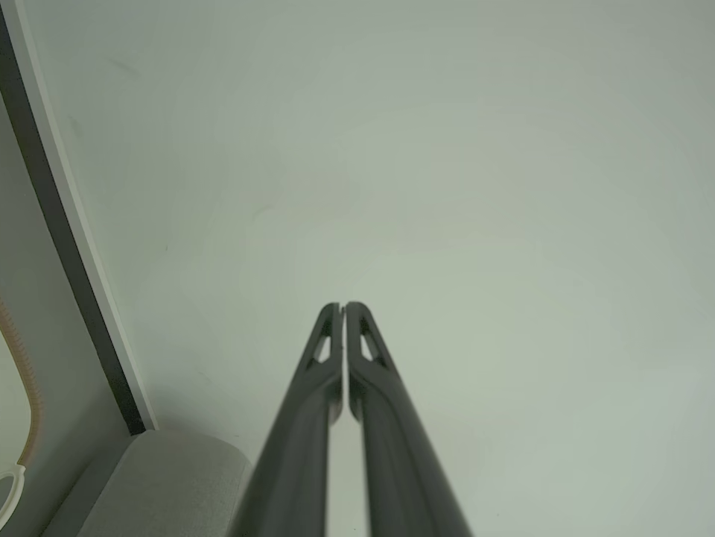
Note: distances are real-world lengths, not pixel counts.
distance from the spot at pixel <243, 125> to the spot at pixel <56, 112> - 28.3 centimeters
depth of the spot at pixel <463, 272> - 65.6 centimeters
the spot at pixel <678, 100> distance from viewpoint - 53.5 centimeters
